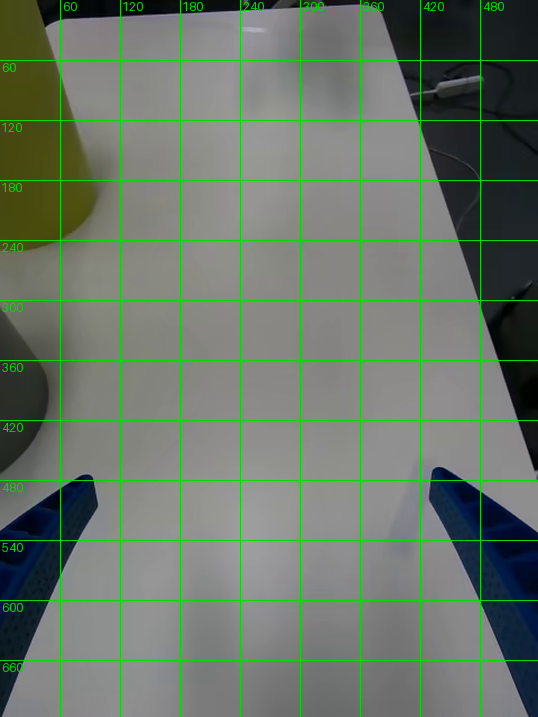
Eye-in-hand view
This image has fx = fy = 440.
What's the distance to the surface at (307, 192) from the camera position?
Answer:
0.539 m
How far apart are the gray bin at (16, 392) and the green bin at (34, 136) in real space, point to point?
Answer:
0.249 m
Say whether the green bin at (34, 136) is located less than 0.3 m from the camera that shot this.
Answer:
No
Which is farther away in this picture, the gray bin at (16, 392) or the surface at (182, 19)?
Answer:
The surface at (182, 19)
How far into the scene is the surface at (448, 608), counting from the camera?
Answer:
0.317 m
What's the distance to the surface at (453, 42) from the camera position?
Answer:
2.210 m
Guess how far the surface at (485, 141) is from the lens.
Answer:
1.825 m
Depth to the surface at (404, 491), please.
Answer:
0.360 m
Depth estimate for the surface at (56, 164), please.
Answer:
0.456 m
